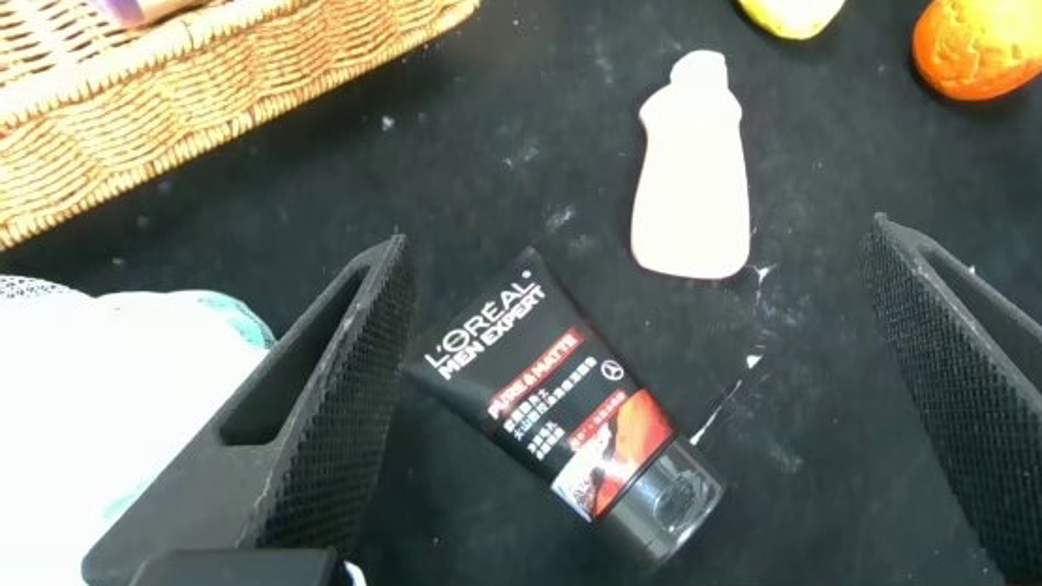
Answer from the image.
What gripper opening do I need for the black face-wash tube near (519, 365)? 5 cm
Tell me how far into the scene the black face-wash tube near (519, 365) sits, measured from the camera. 24 cm
Check the length of the black face-wash tube near (519, 365). 12 cm
